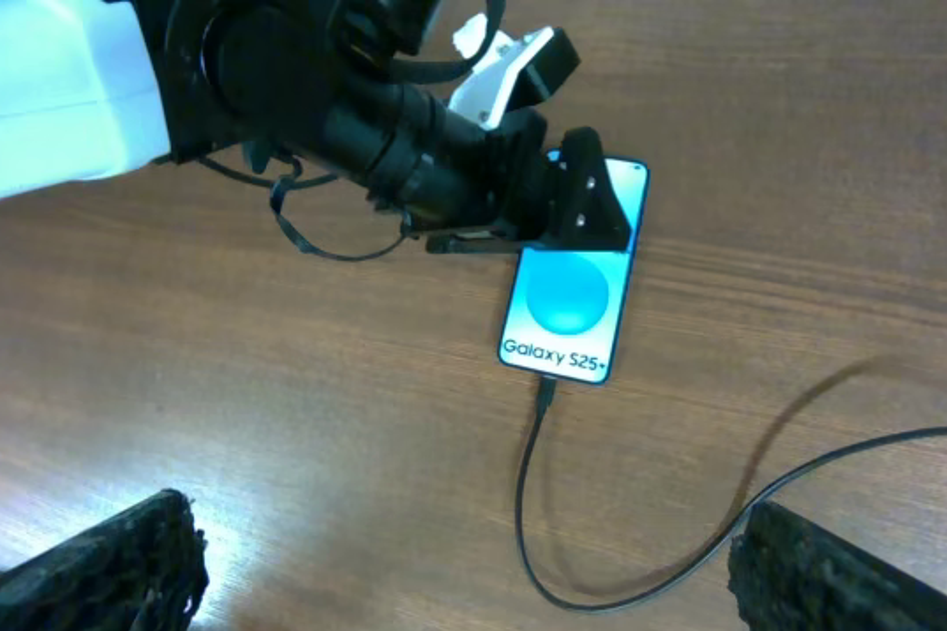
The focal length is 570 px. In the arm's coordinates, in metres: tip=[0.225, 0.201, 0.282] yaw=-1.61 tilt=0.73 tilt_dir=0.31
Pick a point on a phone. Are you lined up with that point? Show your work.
Phone: pixel (570, 288)
Where the gripper would land if it went straight down: (605, 478)
Offset right in the image ≈ -0.018 m
Offset up in the image ≈ 0.126 m
Image right, in the arm's axes = (cos(yaw), sin(yaw)) = (cos(-1.61), sin(-1.61)) = (-0.039, -0.999)
Image up, in the arm's axes = (-sin(yaw), cos(yaw)) = (0.999, -0.039)
Move = offset right · image right + offset up · image up = -0.018 · (-0.039, -0.999) + 0.126 · (0.999, -0.039) = (0.127, 0.013) m
New position = tip + move = (0.225, 0.201) + (0.127, 0.013) = (0.352, 0.214) m
Distance to move = √(0.127² + 0.013²) = 0.128 m
Lined up (within 0.02 m)? 0.128 ≥ 0.02, so no
